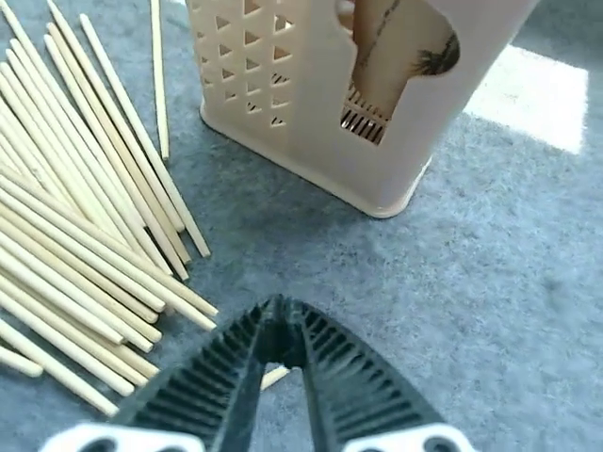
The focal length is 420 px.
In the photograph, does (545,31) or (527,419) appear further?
(545,31)

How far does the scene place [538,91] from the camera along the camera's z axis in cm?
31.6

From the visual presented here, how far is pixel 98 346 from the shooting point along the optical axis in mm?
198

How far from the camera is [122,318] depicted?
201mm

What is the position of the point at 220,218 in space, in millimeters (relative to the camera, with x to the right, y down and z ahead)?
(-52, -4, 239)

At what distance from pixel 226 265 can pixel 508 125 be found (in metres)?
0.21

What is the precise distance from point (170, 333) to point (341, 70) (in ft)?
0.48

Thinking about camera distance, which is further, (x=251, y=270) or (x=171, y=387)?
(x=251, y=270)

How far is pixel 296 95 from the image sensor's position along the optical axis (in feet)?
0.68

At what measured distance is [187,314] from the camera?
199 mm

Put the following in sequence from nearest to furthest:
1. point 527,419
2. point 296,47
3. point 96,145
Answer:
1. point 296,47
2. point 527,419
3. point 96,145

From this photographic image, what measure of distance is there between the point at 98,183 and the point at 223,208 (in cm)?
6.9

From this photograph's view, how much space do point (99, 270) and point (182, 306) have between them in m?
0.05

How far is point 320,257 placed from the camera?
9.32 inches

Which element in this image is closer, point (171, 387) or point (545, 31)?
point (171, 387)

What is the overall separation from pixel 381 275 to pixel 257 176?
93mm

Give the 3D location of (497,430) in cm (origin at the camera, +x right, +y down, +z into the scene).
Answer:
(9.0, 10.0, 20.8)

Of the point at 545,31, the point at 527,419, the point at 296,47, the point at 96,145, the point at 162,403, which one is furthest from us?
the point at 545,31

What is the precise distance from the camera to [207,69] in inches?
8.83

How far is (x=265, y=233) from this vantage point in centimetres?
23.9

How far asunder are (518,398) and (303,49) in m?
0.20

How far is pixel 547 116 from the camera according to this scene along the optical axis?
1.003 ft

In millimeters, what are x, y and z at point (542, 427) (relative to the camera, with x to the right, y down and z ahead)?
(114, 100, 211)
